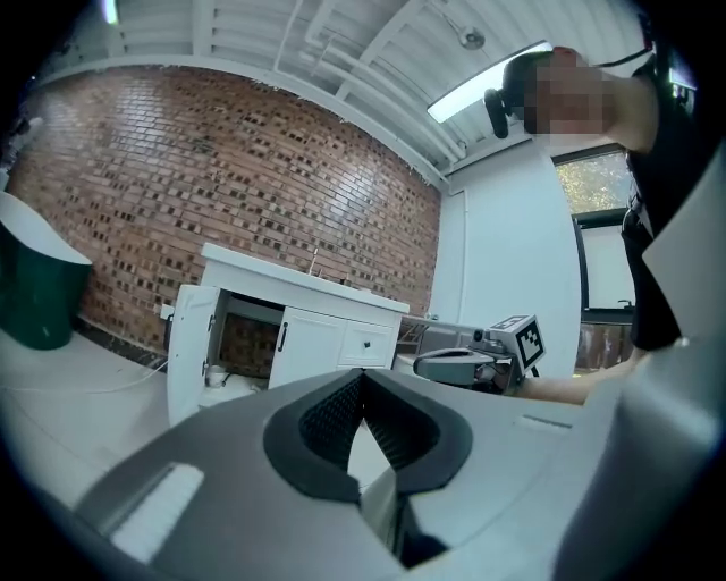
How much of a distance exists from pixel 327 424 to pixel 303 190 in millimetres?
1413

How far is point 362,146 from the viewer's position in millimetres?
1429

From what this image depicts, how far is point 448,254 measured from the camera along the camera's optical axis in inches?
71.59

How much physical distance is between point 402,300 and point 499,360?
1486 millimetres

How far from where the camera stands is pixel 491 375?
0.602 ft

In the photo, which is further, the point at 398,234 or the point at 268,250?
the point at 398,234

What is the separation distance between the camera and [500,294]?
1263 millimetres

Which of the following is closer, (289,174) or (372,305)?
(372,305)

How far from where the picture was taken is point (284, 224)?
108.6 centimetres

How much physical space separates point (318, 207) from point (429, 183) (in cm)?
162.8

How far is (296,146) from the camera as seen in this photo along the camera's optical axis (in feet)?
3.600

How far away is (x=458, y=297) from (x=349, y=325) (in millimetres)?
1289

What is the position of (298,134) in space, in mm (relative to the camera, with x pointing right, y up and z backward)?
(-535, 1284, -1098)

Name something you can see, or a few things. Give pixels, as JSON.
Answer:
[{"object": "open door", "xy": [190, 352]}]

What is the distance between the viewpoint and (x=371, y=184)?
58.16 inches

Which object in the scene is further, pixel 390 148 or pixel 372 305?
pixel 390 148

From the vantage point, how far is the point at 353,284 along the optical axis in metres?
1.370

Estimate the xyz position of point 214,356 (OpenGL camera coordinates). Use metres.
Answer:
(-0.820, -0.384, -0.737)
